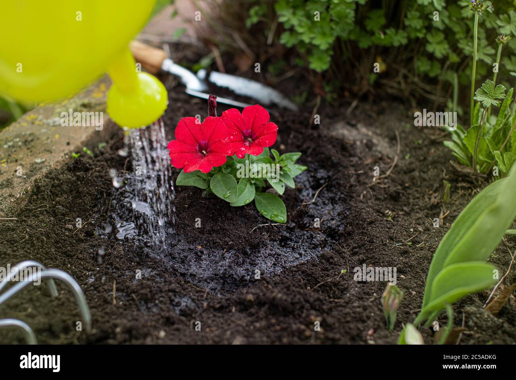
**Actual length of the green plant foliage @ column 249, row 181, please. (Unit: inches) A rough figure will do.**
The longest visible dimension of the green plant foliage @ column 249, row 181 is 6 inches.

**Measure the straight-line distance from the watering can spout @ column 134, row 94 to the garden trowel @ column 216, row 78. (Unit: inches) A rough figure will do.**
The vector from the watering can spout @ column 134, row 94 to the garden trowel @ column 216, row 78 has a length of 16 inches.

**Between the green plant foliage @ column 249, row 181 and the watering can spout @ column 134, row 94, which is at greater depth?**
Of the two, the green plant foliage @ column 249, row 181 and the watering can spout @ column 134, row 94, the farther is the green plant foliage.

**Distance of the garden trowel from the lens in inches? A rough figure will do.**
The z-distance from the camera to the garden trowel is 39 inches.

**Give me the width of the watering can spout @ column 134, row 94, please. (Unit: inches) A rough figure will do.**
Width-wise, the watering can spout @ column 134, row 94 comes in at 2 inches.

